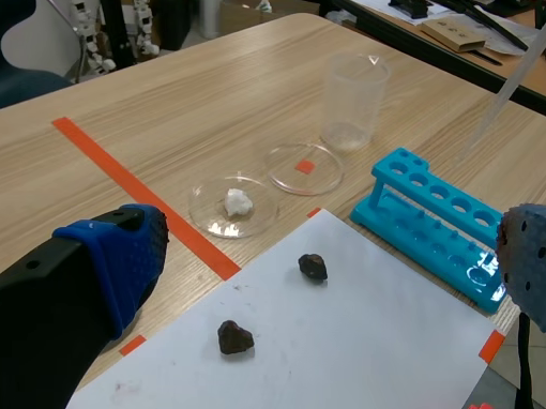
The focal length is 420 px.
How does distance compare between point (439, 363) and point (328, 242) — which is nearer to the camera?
point (439, 363)

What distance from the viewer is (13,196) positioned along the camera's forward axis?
0.436 m

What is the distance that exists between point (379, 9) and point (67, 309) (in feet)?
3.368

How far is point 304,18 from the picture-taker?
83.3 centimetres

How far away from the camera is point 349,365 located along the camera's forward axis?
32.2 centimetres

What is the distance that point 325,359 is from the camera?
326 millimetres

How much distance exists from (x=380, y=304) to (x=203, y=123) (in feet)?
1.062

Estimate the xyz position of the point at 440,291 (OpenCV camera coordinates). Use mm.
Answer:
(156, 81, 380)

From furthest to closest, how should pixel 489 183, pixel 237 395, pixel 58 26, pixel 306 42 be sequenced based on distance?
1. pixel 58 26
2. pixel 306 42
3. pixel 489 183
4. pixel 237 395

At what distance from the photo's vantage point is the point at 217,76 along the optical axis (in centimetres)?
64.4

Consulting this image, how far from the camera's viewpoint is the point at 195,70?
652mm

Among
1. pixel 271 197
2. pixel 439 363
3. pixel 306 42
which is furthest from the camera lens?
pixel 306 42

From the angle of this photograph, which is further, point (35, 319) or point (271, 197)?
point (271, 197)

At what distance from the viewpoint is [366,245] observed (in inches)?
16.37

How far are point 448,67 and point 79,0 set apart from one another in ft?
4.817

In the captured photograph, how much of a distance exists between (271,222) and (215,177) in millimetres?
91

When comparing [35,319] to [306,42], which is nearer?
[35,319]

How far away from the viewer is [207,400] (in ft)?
0.977

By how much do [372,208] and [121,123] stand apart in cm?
32.8

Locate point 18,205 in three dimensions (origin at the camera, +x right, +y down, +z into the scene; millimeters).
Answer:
(-250, 1, 428)

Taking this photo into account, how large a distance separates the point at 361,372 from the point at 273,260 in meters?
0.129

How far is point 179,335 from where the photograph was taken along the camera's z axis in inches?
13.16

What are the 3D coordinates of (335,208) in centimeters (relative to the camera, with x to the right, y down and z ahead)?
(6.8, 0.4, 45.5)
